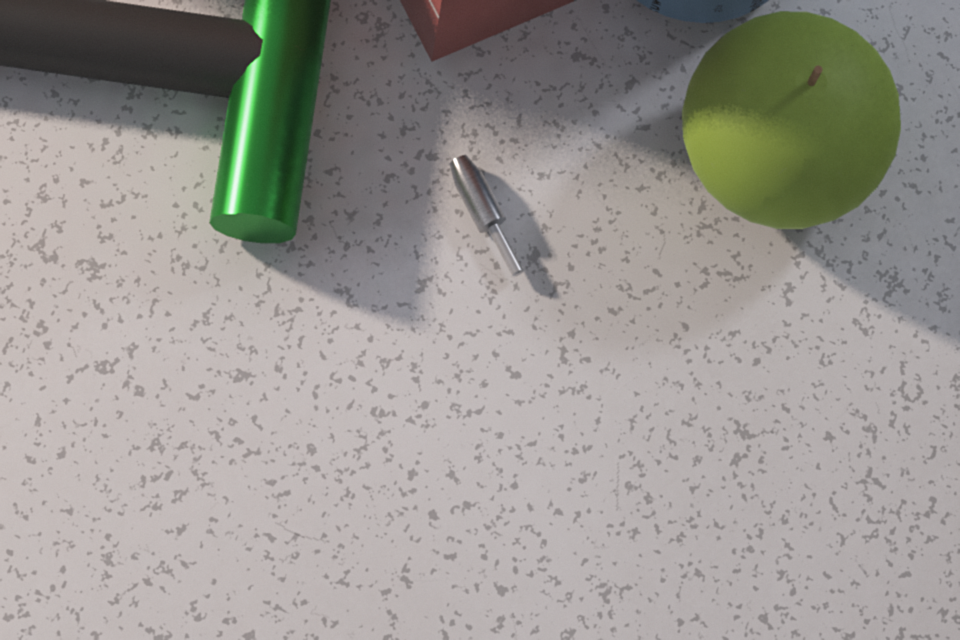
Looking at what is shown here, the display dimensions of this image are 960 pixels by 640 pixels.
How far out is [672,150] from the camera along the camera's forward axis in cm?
82.7

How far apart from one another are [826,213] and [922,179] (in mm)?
60

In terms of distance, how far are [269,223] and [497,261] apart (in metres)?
0.075

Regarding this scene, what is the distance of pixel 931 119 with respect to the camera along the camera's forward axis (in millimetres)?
838

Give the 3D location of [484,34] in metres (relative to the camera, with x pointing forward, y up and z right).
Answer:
(0.828, 0.092, 0.001)

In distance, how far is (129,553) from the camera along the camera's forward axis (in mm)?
775

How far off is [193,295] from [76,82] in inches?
3.16

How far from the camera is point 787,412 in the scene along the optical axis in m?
0.805

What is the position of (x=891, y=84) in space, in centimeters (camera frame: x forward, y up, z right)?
(78.6, 7.2, 12.6)

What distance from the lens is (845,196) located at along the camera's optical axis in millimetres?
782

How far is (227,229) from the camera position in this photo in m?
0.798

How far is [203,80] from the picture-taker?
0.801m

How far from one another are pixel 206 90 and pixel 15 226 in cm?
7.3

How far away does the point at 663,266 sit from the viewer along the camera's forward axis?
2.676 ft

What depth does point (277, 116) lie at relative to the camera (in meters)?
0.792

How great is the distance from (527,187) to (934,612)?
184 mm

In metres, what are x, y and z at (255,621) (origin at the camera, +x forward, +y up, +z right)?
(0.772, -0.090, -0.067)

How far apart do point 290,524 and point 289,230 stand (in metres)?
0.090
